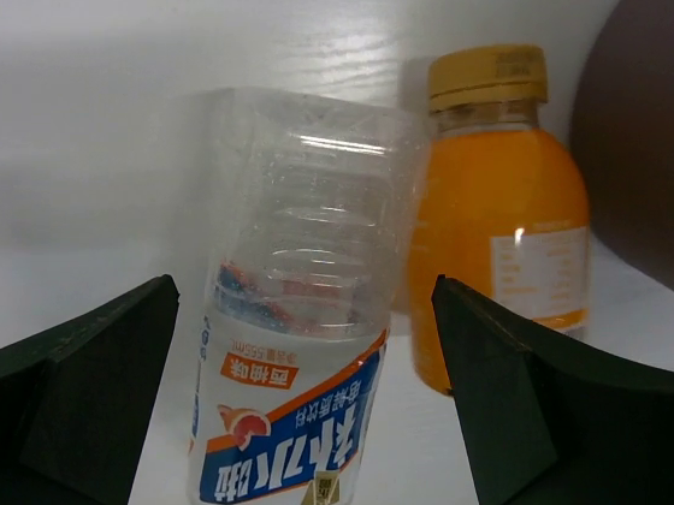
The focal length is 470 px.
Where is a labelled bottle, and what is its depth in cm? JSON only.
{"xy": [296, 337], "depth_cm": 14.1}
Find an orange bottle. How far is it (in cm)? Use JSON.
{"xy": [501, 241], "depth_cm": 14.9}
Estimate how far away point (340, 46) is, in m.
0.175
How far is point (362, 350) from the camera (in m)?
0.148
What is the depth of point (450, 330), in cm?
13.2
